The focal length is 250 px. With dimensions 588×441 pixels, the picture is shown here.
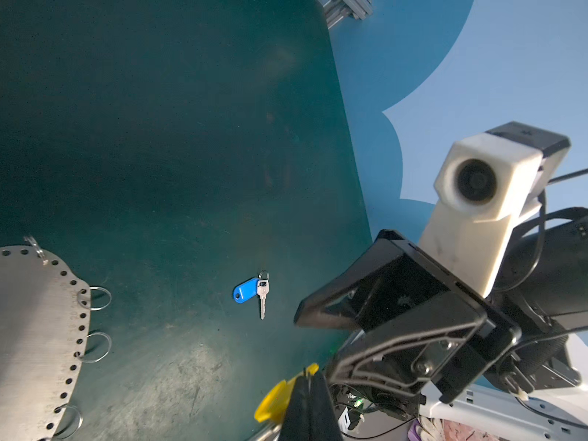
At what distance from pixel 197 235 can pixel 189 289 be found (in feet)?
0.20

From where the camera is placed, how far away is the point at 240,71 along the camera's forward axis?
1.318 ft

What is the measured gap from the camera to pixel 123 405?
8.62 inches

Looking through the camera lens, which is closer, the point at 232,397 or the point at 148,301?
the point at 148,301

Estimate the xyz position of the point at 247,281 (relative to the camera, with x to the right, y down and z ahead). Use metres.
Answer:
(-0.063, 0.081, 0.340)

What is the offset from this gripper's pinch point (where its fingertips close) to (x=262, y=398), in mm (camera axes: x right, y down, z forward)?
(-47, 171, 237)

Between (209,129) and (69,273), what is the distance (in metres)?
0.21

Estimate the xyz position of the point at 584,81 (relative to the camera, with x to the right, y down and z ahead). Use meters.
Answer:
(0.509, -0.227, 0.429)

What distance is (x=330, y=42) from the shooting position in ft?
2.17

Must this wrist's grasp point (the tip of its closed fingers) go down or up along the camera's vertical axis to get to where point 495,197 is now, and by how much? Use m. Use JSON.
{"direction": "up", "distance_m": 0.069}

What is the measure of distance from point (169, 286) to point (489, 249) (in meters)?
0.28

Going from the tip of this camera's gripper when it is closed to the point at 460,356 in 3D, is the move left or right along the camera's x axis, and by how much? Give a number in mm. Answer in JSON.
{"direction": "right", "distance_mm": 91}

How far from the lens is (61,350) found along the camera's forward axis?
199 mm

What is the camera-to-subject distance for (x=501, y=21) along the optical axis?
1.603 feet

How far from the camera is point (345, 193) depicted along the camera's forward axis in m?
0.58

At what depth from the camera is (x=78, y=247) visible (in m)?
0.22

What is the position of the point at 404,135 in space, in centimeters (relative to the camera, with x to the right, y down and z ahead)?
(27.8, -19.3, 62.4)

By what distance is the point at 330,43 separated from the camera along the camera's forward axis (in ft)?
2.14

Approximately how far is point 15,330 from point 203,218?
0.569ft

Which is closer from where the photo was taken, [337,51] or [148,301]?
[148,301]

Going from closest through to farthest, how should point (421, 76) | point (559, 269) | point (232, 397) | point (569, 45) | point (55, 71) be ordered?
1. point (559, 269)
2. point (55, 71)
3. point (232, 397)
4. point (569, 45)
5. point (421, 76)

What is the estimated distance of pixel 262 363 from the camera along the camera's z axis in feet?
1.10

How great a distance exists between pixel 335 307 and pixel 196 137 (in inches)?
10.62

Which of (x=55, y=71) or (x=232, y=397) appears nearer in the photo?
(x=55, y=71)

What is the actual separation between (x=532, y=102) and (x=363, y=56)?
376mm

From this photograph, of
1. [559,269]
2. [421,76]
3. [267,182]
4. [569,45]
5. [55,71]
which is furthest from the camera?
[421,76]

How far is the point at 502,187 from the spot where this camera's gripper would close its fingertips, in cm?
11.4
